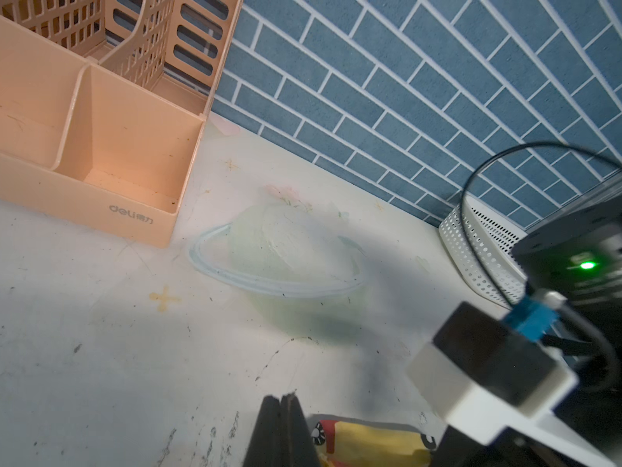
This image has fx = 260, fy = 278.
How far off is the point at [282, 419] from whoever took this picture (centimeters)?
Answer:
7.7 centimeters
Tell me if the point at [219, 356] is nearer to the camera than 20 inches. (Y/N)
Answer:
Y
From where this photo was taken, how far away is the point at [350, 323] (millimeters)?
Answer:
308 millimeters
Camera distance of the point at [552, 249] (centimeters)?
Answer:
16.1 centimeters
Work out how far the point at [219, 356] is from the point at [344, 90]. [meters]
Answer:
0.440 meters
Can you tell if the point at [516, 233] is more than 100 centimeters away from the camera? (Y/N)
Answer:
N
